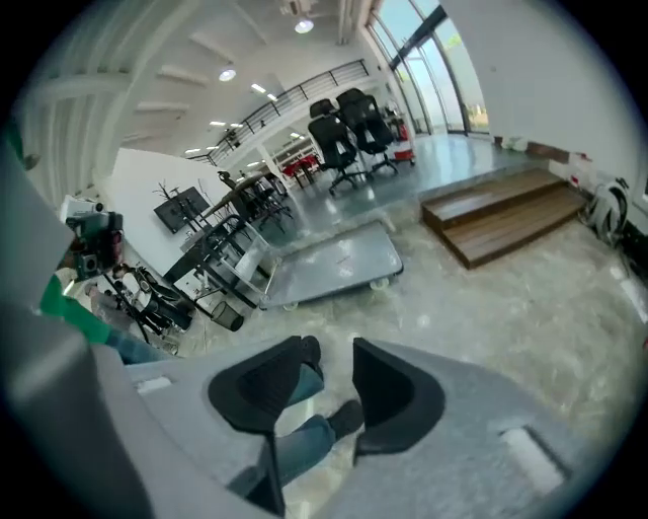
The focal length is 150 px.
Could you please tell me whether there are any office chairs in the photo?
Yes, there are.
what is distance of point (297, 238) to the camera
1.52 m or so.
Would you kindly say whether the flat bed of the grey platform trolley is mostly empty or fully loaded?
Mostly empty
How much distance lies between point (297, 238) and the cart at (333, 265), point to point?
Roughly 0.60 m.
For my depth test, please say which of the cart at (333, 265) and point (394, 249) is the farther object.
The cart at (333, 265), it's more distant.
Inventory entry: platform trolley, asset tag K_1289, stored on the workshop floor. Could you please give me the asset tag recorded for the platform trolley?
K_1289
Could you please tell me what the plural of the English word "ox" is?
Oxen
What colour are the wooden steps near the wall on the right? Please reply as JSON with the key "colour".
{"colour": "brown"}
